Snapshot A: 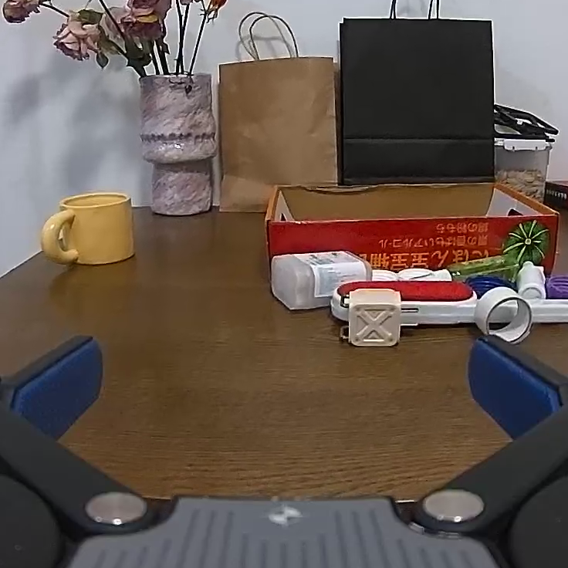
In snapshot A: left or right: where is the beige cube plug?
Right
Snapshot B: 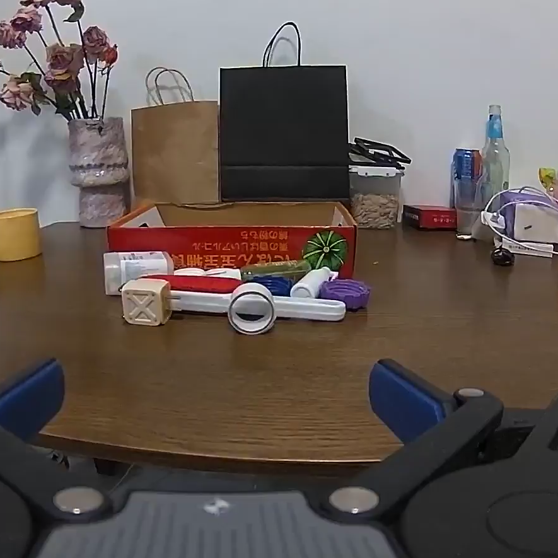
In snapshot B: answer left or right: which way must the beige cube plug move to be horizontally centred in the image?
Right
